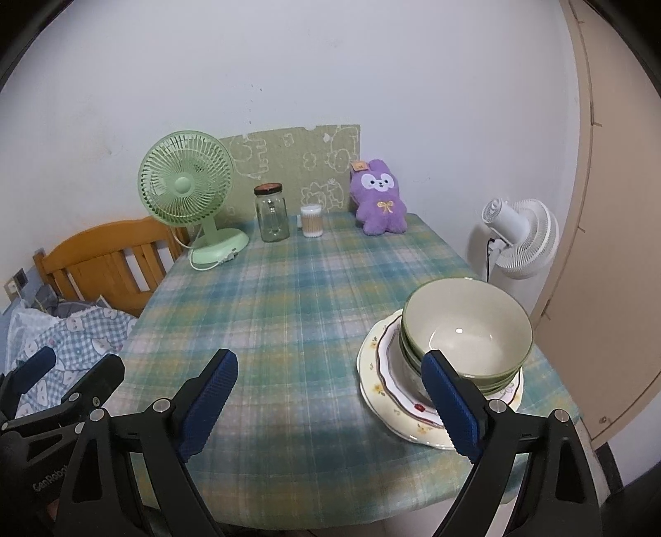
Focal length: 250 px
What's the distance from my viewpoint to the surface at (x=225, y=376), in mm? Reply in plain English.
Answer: Seen from the camera, the surface at (x=225, y=376) lies at a depth of 96 millimetres.
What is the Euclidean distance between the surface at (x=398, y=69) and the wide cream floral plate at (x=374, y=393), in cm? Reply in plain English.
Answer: The distance from the surface at (x=398, y=69) to the wide cream floral plate at (x=374, y=393) is 78.1 centimetres.
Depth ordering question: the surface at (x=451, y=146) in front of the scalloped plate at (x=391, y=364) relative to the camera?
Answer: No
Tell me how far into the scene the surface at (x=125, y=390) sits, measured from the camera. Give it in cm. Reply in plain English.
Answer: The z-distance from the camera to the surface at (x=125, y=390) is 27.5 centimetres.
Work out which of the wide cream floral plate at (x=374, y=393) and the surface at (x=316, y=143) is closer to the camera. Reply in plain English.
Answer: Of the surface at (x=316, y=143) and the wide cream floral plate at (x=374, y=393), the one nearer the lens is the wide cream floral plate at (x=374, y=393).
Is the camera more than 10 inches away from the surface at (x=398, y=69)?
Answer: Yes
